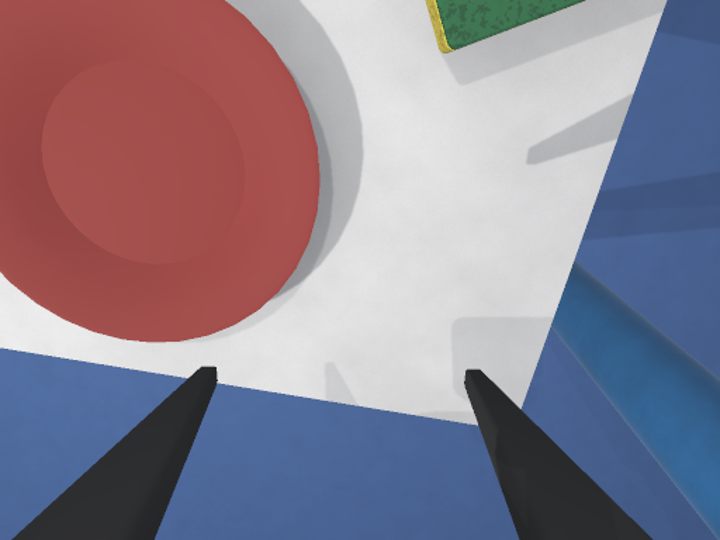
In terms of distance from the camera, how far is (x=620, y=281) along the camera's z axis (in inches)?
43.61

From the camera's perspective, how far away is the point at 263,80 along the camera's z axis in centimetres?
21.7

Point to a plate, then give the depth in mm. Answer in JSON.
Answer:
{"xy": [149, 165], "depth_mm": 241}

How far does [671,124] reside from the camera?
39.01 inches

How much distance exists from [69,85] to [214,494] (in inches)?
51.82

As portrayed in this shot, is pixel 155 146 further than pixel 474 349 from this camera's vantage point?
No

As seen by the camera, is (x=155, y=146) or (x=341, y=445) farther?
(x=341, y=445)

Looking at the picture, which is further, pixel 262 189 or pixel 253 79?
pixel 262 189

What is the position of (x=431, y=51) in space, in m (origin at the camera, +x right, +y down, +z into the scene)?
(0.032, -0.100, 0.227)

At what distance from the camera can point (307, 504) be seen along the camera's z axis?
4.377 ft

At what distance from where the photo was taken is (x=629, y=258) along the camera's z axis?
1088mm

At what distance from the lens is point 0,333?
27.8cm

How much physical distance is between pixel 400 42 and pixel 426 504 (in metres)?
1.336

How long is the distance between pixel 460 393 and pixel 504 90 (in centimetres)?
16.6

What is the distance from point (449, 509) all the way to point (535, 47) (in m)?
1.350

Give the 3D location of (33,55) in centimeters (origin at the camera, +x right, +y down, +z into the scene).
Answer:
(-14.4, -9.4, 21.8)

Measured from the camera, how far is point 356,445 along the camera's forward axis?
4.154ft

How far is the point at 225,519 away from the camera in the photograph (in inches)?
53.33
